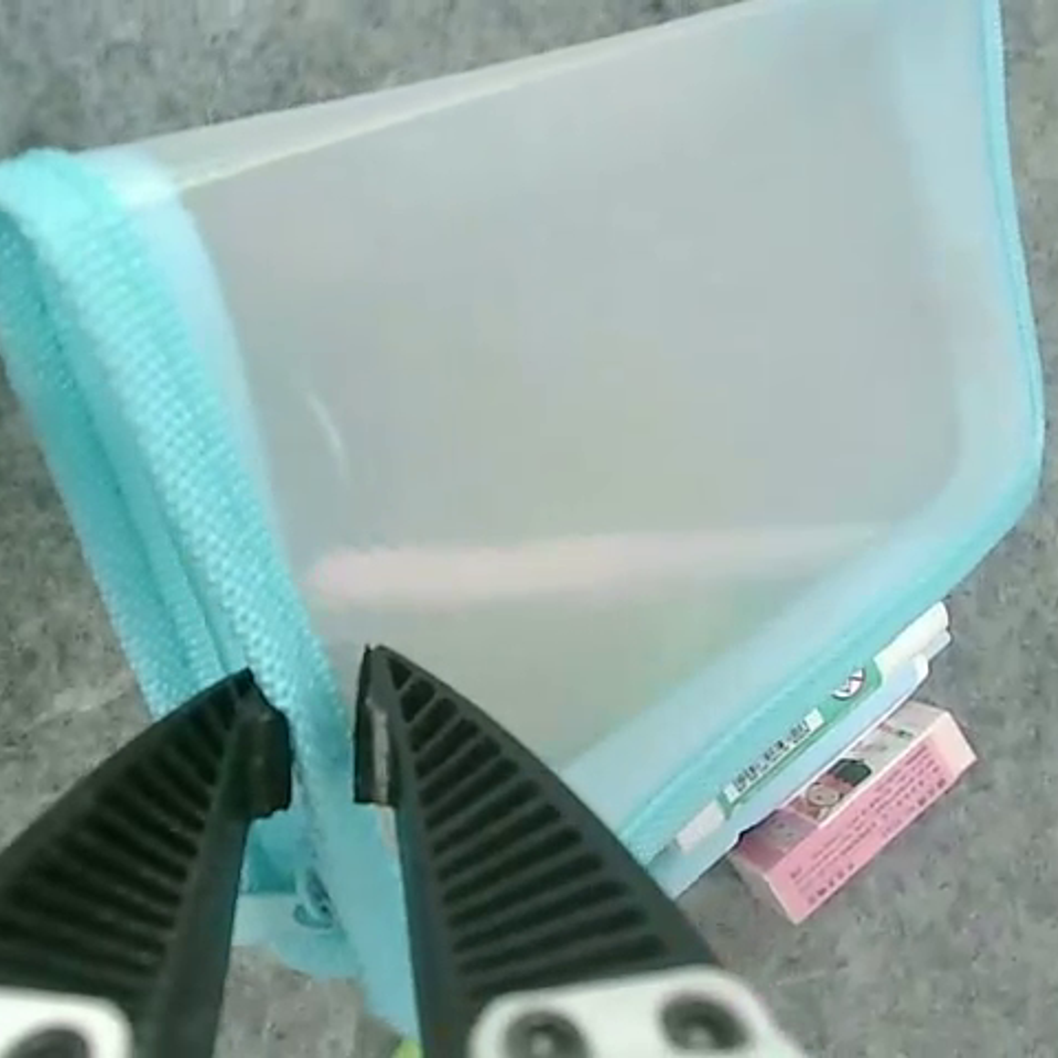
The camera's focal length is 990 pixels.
- If I drew a straight line from the pouch at (602, 419) to the eraser at (856, 816), how long would it be? I need it in centimetres. A rough figure will do.
= 11
- Which is farther from the spot the photo was taken from, the eraser or the pouch?
= eraser
- Check the length of the eraser. I need it in centimetres. A rough figure will do.
= 6
